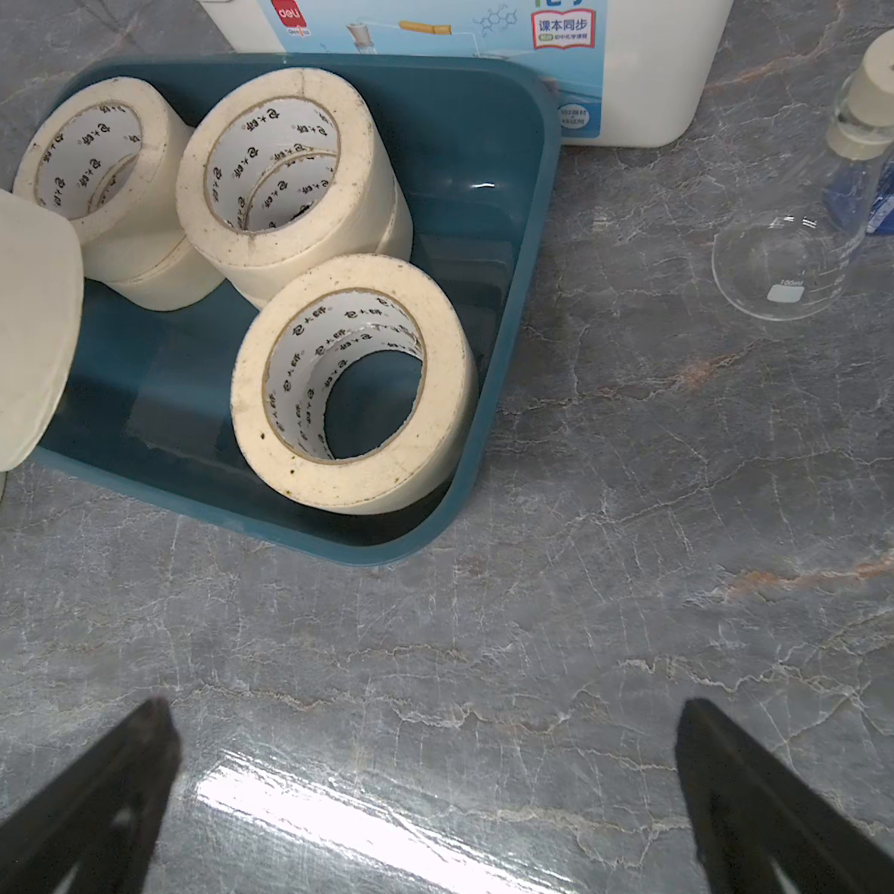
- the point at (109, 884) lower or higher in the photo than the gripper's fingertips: lower
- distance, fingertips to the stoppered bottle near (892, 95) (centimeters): 22.4
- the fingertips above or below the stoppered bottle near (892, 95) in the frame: below
